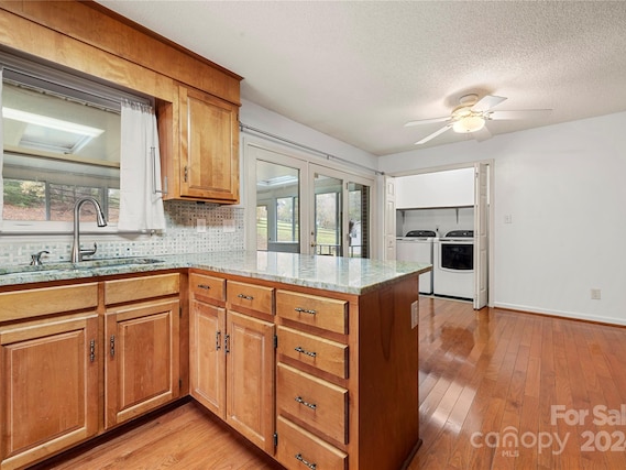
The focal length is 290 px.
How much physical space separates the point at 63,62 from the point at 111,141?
23.3 inches

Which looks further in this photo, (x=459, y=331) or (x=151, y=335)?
(x=459, y=331)

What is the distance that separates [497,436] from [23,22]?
329 cm

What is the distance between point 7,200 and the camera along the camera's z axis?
168 centimetres

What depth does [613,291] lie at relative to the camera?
3393 mm

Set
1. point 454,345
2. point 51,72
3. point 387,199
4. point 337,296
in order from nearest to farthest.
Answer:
point 337,296, point 51,72, point 454,345, point 387,199

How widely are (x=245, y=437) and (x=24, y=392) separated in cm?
103

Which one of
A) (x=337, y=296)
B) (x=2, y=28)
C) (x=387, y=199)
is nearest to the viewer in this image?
(x=337, y=296)

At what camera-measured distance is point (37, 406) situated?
4.41 feet

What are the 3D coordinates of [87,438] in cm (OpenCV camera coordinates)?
(-115, 103, 148)

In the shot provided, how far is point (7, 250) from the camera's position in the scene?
1.63 meters

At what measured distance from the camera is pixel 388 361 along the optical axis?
126cm

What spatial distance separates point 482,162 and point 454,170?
43 cm

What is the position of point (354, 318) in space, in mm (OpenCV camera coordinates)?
(151, 303, 1062)

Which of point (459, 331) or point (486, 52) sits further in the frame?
point (459, 331)

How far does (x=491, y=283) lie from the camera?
419 cm

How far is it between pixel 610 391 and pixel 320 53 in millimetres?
3142

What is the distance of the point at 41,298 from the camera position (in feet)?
4.37

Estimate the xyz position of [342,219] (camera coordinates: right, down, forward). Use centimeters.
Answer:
(45, -24, 444)

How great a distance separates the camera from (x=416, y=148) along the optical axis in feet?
15.7

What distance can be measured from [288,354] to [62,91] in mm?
2146

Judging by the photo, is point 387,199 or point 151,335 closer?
point 151,335

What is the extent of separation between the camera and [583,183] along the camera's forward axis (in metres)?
3.54
